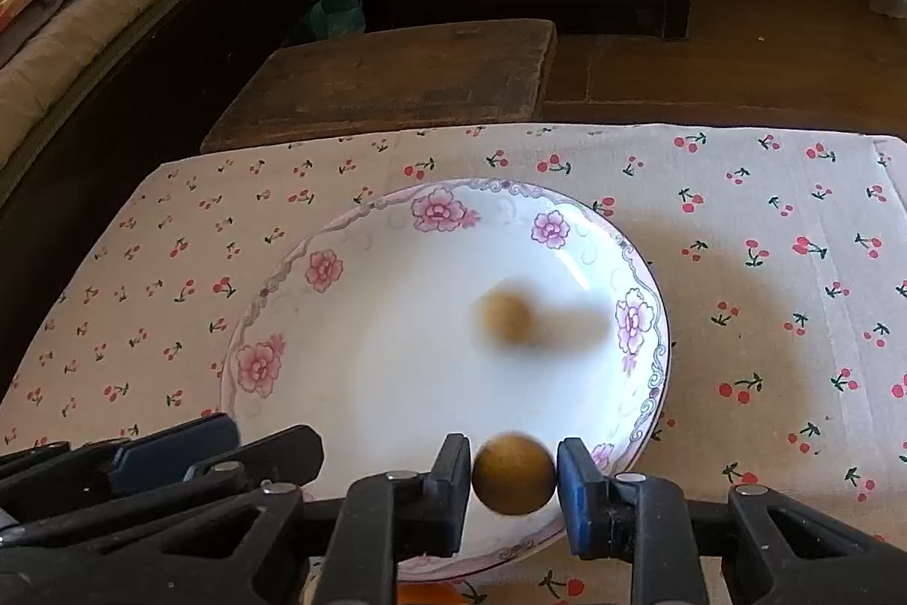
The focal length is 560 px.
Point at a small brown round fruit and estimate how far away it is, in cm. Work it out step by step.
Location: (505, 315)
Endpoints: (479, 320), (536, 314)
Span in the image = √((536 - 479)² + (320 - 314)²) = 57 px
True span ≈ 2.6 cm
Depth = focal length × true span / span in the image = 560 × 2.6 / 57 = 25.5 cm
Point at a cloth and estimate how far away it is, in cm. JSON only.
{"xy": [840, 278], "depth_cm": 23.8}
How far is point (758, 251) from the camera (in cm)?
25.7
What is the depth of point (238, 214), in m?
0.339
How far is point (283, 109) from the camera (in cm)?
40.3
